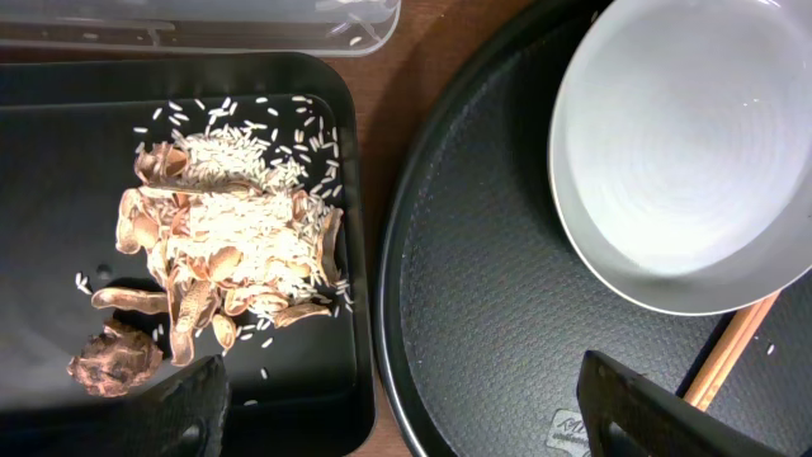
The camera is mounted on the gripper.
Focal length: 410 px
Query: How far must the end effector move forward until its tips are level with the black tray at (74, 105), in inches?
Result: Roughly 5.2 inches.
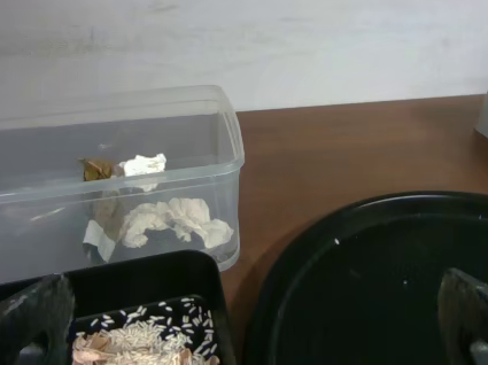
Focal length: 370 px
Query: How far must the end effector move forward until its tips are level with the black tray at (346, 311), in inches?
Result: Roughly 5.3 inches.
